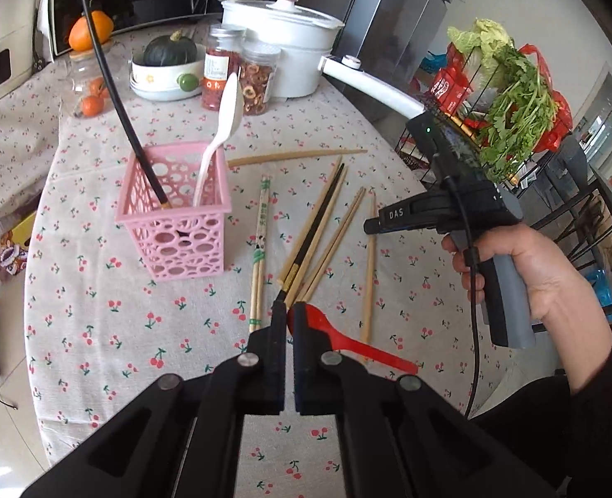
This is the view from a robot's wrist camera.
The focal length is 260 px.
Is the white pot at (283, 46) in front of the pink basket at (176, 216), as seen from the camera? no
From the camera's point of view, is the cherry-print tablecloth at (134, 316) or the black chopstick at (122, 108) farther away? cherry-print tablecloth
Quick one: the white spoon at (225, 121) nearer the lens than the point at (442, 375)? yes
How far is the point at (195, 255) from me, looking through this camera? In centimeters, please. 19
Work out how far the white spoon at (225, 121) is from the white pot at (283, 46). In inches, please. 11
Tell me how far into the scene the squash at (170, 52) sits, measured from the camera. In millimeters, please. 281
